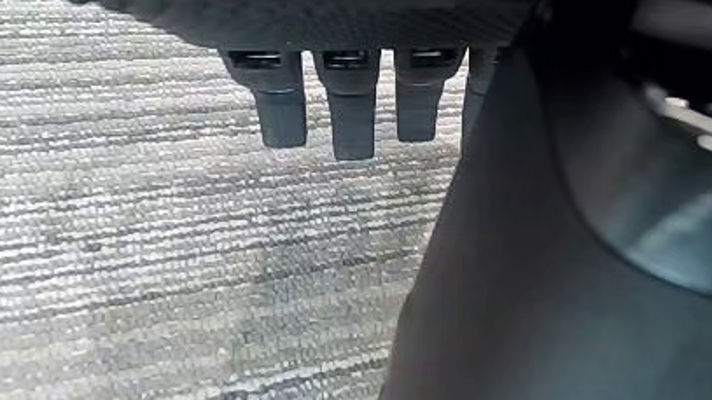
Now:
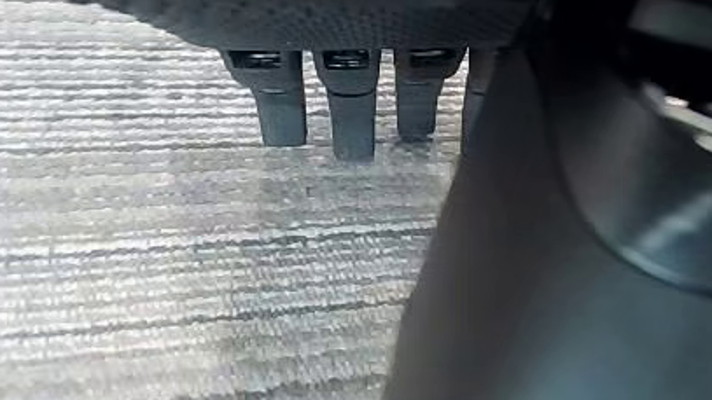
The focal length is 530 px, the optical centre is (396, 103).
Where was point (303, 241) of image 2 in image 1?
[242, 397]
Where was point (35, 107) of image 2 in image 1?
out of view
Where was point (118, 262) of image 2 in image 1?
out of view
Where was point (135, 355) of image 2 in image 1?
out of view
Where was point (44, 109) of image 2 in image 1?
out of view
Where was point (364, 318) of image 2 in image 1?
out of view
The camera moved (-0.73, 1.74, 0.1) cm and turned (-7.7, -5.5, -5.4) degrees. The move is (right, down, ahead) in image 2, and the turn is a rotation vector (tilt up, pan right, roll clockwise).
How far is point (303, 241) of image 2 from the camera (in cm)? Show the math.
Match in image 1: (242, 397)
Lens distortion: small
With the camera's turn undone = (242, 397) rotated by (7.7, 5.5, 5.4) degrees = (282, 292)
Parallax in y = 292 - 241 = 51 px
Pixels from centre = 292 - 103 = 189 px
Depth = (focal length × move down - pixels from centre × move ahead) / parallax = (530 × 1.74 - 189 × 0.1) / 51 = (922.2 - 18.9) / 51 = 903.3 / 51 = 17.7 cm
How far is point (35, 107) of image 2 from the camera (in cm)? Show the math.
Match in image 1: out of view, so can't triangulate
Depth ≈ 18.4 cm
